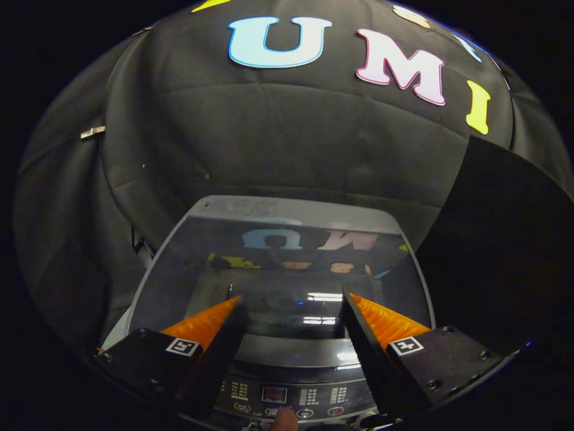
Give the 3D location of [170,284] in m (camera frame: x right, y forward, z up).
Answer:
(-0.157, 0.211, -0.101)

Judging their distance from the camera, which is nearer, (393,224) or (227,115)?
(393,224)

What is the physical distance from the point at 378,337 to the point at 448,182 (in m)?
0.823

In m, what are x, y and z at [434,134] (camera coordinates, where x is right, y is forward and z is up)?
(0.515, 0.489, 0.338)

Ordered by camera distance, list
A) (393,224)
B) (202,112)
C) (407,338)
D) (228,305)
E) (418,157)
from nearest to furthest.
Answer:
1. (407,338)
2. (228,305)
3. (393,224)
4. (202,112)
5. (418,157)

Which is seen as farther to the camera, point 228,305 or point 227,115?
point 227,115

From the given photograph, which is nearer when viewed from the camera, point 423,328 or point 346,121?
point 423,328

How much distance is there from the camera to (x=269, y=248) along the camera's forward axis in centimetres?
27.7

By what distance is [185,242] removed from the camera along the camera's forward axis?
26.2cm

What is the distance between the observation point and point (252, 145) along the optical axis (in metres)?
0.540

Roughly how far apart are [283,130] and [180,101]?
0.347 m

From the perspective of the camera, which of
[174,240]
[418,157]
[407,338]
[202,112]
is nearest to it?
[407,338]

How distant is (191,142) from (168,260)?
18.29 inches

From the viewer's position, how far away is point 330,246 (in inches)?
10.72

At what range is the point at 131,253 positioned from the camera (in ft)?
2.471

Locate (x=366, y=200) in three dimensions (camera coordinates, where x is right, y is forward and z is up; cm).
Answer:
(27.8, 64.6, 6.1)

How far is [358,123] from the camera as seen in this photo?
50.1cm

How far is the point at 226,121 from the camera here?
0.492 m

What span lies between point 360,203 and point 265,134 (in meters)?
0.408

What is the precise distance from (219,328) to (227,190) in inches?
22.58

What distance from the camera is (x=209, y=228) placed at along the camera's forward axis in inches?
11.08

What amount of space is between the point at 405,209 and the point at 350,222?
530mm

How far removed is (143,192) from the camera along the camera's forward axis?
0.613 m
